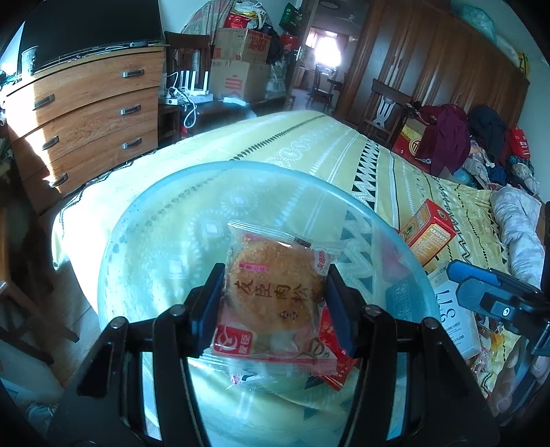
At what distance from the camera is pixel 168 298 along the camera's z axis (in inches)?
8.54

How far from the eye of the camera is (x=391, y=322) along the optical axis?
0.063 m

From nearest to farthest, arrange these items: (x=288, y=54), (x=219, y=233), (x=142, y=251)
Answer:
(x=142, y=251) < (x=219, y=233) < (x=288, y=54)

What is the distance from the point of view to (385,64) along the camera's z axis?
1.353m

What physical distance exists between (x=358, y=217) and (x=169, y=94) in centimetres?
122.0

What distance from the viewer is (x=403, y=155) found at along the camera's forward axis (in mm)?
1453

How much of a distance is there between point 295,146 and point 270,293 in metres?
0.643

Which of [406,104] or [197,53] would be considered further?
[406,104]

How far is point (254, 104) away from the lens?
1.471 metres

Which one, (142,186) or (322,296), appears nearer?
(322,296)

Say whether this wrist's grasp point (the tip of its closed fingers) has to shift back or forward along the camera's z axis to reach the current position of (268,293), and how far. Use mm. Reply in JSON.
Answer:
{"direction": "back", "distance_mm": 34}

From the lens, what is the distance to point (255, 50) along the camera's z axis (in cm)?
120.9

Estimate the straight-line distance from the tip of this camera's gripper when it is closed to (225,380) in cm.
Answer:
15.1

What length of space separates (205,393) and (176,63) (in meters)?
1.620

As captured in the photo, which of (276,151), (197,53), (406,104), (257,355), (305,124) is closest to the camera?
(257,355)

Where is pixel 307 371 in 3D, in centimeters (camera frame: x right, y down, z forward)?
(1.9, 8.0, 8.9)

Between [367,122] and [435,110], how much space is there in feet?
2.228

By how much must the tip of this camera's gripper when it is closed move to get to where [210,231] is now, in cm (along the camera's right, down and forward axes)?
(-9.6, -1.5, 19.2)

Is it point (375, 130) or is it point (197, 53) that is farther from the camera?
point (375, 130)

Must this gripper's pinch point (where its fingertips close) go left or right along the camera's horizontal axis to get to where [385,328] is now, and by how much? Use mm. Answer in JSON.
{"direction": "right", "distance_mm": 42}

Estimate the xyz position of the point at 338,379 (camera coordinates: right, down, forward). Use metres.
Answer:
(0.074, 0.177, 0.173)

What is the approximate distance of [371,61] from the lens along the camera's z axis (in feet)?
4.631

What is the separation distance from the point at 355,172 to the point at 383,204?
158 mm

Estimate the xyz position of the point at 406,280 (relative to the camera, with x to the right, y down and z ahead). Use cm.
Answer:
(18.5, 8.4, 23.6)

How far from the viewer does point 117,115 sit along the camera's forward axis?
66.3 cm

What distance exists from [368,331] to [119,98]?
3.433 feet

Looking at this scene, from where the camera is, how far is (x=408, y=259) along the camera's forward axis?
0.241 meters
